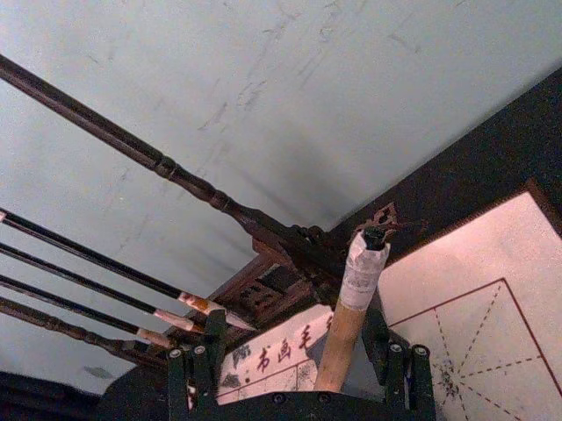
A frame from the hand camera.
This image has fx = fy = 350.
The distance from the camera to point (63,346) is 27.3 in.
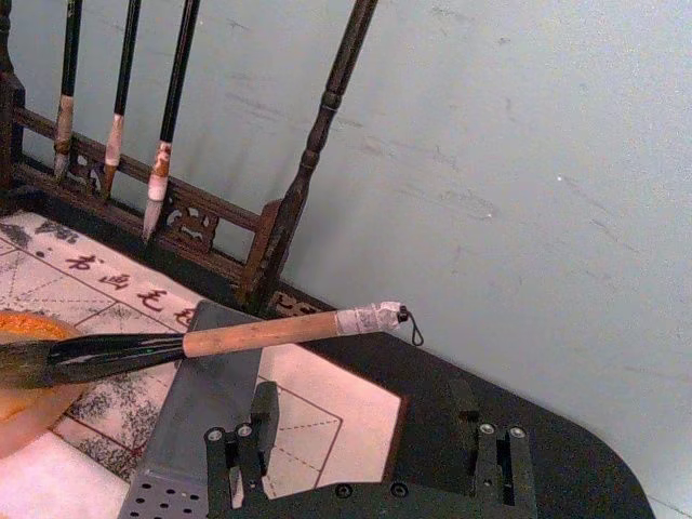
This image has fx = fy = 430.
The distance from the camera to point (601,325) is 15.4 in.
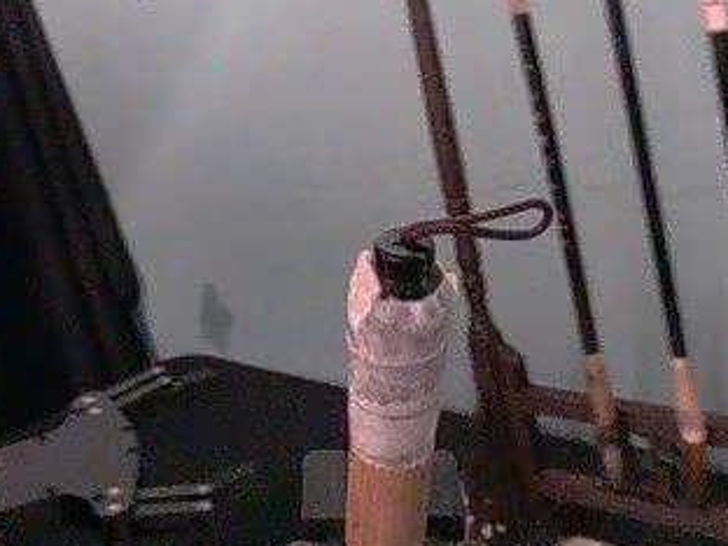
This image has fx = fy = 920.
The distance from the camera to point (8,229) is 39.6 in.
